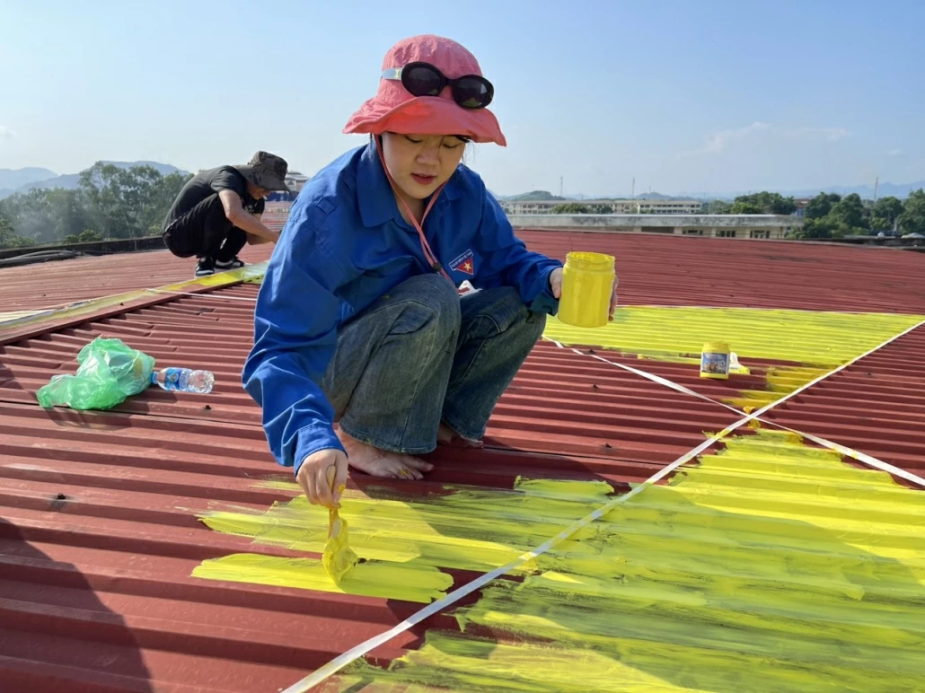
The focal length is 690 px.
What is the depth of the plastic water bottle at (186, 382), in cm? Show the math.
Edges: (151, 377), (214, 383)
Actual size ≈ 25.6 cm
Size in the image = √((214 - 151)² + (383 - 377)²) = 63 px
Depth = focal length · actual size / size in the image = 690 · 25.6 / 63 = 280.4 cm
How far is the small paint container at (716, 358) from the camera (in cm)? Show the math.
Edges: (714, 341), (714, 378)
Actual size ≈ 17.5 cm
Size in the image = 378 - 341 = 37 px
Depth = focal length · actual size / size in the image = 690 · 17.5 / 37 = 326.4 cm
